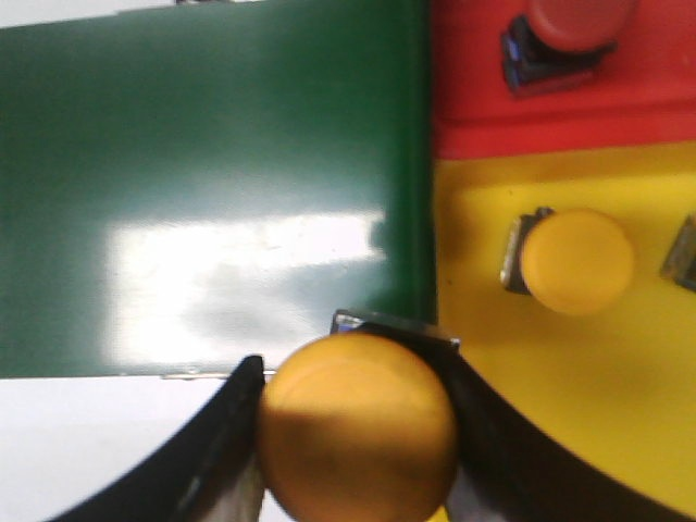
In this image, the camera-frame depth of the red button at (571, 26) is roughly 0.188 m.
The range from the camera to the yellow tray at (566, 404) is 0.259 m.
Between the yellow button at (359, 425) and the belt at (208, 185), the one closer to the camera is the yellow button.
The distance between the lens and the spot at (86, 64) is 0.219 m.
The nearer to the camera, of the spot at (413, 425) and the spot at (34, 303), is the spot at (413, 425).
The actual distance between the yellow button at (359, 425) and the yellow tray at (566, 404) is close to 0.204 m.
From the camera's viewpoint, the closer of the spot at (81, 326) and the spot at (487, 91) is the spot at (81, 326).
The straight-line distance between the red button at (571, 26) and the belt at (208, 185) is 0.145 m.
